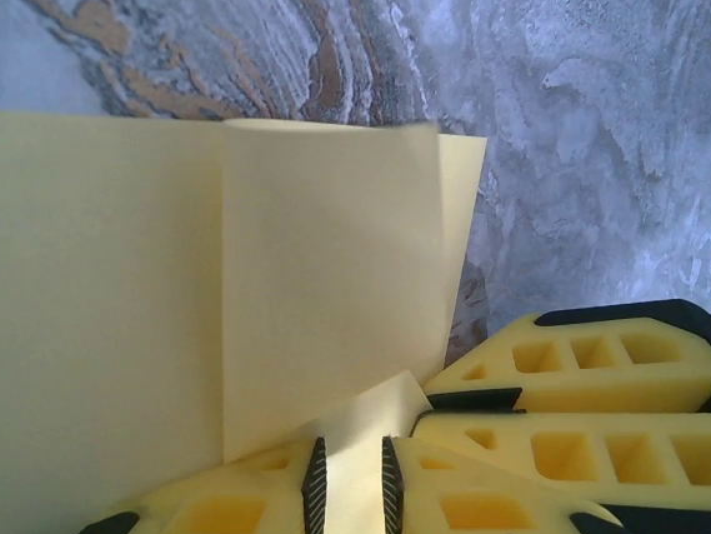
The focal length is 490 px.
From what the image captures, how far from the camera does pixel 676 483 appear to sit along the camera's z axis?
3.11 inches

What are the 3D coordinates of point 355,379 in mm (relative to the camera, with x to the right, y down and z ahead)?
(0, 22, 94)

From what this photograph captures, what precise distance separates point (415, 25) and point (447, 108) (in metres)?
0.017

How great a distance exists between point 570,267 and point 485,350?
0.206 feet

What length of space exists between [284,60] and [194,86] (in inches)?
0.55

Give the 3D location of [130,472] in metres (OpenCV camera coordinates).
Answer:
(-0.031, 0.028, 0.066)

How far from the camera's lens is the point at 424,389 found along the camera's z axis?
109mm

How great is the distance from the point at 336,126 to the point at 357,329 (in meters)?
0.036

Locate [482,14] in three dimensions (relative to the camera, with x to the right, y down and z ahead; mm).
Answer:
(24, -48, 95)

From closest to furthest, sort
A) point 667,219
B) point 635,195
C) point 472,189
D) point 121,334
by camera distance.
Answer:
point 121,334 < point 472,189 < point 635,195 < point 667,219

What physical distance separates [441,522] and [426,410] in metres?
0.046

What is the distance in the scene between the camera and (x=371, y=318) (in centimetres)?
9.3

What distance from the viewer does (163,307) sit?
63 mm

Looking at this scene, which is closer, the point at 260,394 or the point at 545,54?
the point at 260,394

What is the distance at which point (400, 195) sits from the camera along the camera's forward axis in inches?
3.54

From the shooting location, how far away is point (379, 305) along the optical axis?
9.3 centimetres

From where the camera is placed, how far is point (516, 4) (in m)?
0.101

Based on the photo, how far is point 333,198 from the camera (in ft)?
0.257

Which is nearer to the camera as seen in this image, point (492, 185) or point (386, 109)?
point (386, 109)

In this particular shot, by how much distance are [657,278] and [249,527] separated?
0.808 ft

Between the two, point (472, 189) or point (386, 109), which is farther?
point (472, 189)

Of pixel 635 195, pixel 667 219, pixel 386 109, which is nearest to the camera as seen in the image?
pixel 386 109

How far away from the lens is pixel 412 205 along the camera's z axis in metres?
0.093
